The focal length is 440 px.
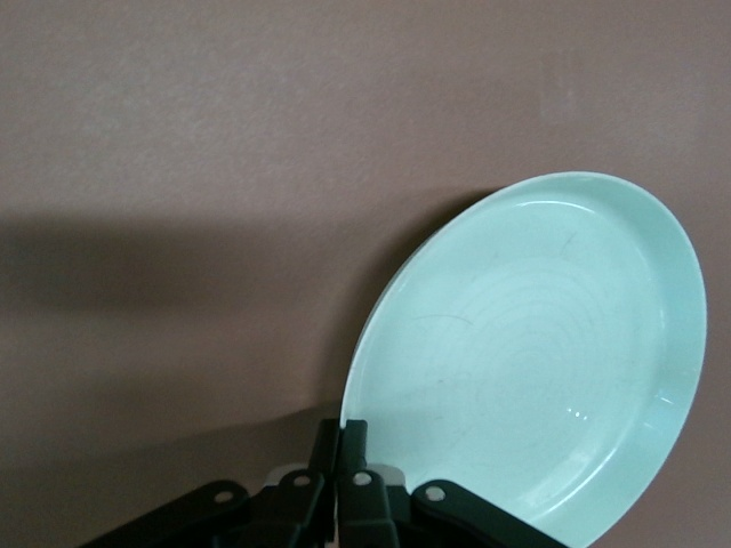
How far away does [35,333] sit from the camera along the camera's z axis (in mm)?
129

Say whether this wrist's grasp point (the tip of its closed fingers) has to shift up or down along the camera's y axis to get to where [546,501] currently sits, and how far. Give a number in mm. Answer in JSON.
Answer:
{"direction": "down", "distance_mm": 40}

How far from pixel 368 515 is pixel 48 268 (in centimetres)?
11.3

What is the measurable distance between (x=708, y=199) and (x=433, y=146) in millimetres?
169

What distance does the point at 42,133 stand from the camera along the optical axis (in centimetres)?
12.1

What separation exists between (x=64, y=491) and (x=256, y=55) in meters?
0.151

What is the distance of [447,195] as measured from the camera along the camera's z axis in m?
0.173

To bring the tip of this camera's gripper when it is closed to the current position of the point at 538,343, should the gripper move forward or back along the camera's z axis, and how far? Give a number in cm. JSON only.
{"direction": "forward", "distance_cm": 2.0}

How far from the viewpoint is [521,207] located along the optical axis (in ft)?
0.541

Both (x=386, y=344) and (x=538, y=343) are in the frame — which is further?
(x=538, y=343)

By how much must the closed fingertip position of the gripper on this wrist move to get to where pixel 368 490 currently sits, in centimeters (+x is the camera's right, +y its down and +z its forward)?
(1.0, -0.8, -5.2)

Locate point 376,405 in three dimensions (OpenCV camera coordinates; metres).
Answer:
(0.003, 0.046, 0.162)

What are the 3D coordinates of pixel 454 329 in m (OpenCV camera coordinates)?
(0.032, 0.019, 0.169)

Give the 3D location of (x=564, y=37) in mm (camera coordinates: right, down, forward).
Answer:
(80, -99, 180)

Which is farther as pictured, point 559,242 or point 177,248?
point 559,242

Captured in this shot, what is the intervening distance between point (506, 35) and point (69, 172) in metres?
0.159

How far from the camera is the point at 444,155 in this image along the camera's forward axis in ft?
0.556

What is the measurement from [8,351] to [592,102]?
0.767 feet

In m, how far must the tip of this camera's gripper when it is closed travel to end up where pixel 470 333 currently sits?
0.065

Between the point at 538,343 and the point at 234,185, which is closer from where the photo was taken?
the point at 234,185

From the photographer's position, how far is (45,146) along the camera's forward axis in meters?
0.122

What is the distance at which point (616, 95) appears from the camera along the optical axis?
196 millimetres

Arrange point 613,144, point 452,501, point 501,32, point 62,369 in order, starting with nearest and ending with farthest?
point 452,501, point 62,369, point 501,32, point 613,144

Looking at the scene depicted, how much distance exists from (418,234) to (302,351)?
62mm

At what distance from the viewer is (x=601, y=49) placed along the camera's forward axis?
189mm

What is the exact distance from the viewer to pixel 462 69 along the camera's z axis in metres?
0.166

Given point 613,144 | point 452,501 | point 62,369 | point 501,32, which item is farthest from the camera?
point 613,144
